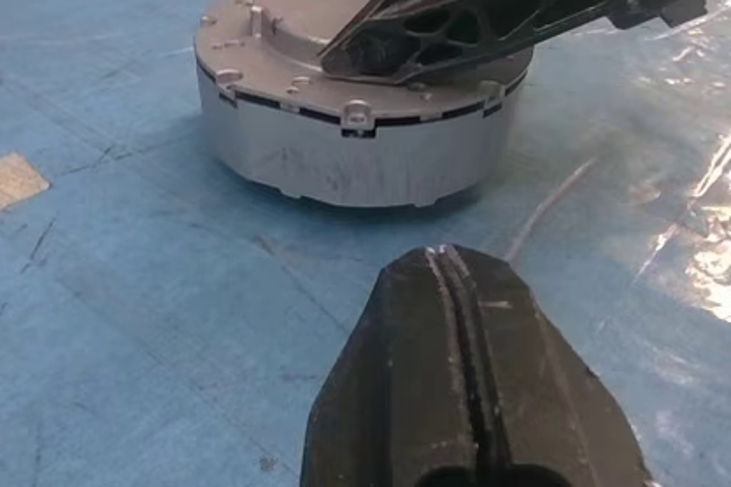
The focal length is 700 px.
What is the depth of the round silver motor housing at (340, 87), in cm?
17.4
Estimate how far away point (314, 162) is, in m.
0.17
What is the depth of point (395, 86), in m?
0.17
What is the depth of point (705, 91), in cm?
26.5
